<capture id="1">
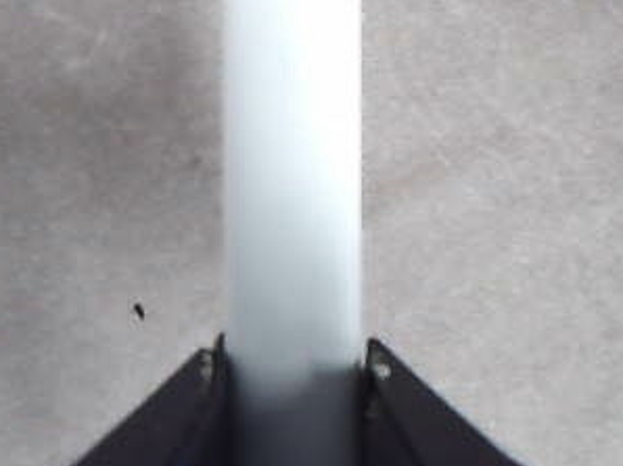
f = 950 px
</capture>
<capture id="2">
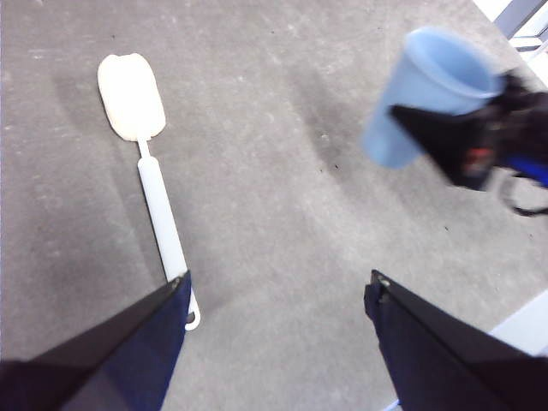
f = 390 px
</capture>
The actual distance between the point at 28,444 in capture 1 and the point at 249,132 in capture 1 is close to 19.6 centimetres.
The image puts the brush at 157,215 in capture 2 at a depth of 35.6 centimetres.
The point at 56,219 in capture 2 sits 34.2 centimetres from the camera.
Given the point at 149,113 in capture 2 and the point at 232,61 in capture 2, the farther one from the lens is the point at 232,61 in capture 2.
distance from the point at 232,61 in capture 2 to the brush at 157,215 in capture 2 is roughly 27.3 centimetres
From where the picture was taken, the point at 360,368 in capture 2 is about 37.1 centimetres away.
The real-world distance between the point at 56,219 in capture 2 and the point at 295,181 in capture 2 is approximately 24.9 centimetres.
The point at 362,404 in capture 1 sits 12.2 centimetres from the camera.
